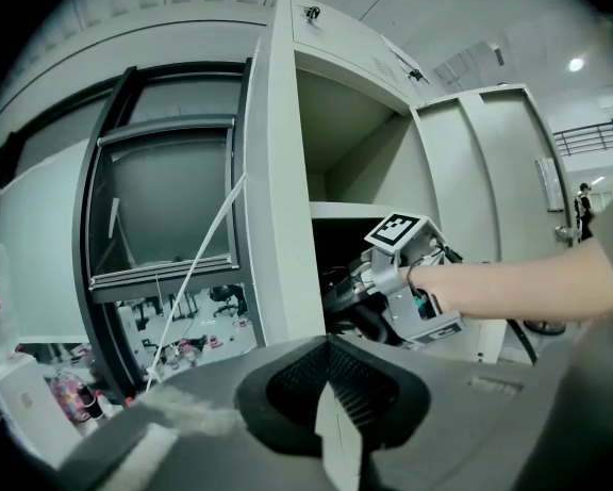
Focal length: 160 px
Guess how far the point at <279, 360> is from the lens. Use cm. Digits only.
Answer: 6.9
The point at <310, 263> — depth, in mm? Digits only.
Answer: 121
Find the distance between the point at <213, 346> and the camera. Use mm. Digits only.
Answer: 992
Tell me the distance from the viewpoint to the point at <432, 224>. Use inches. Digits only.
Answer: 6.5
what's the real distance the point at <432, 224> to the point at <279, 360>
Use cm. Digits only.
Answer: 21.3
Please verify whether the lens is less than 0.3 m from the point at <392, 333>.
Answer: Yes
